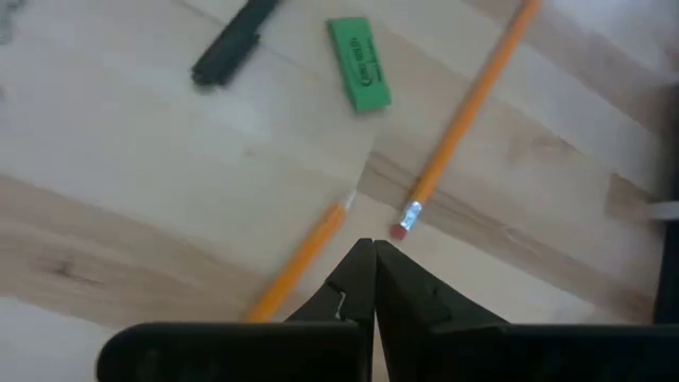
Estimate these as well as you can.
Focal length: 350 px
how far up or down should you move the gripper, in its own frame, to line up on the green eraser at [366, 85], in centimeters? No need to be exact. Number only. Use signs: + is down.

-5

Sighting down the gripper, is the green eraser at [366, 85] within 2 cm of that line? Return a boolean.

false

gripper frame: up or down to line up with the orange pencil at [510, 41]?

up

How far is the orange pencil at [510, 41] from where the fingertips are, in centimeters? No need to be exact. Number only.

17

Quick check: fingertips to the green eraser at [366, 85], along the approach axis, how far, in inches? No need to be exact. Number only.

3

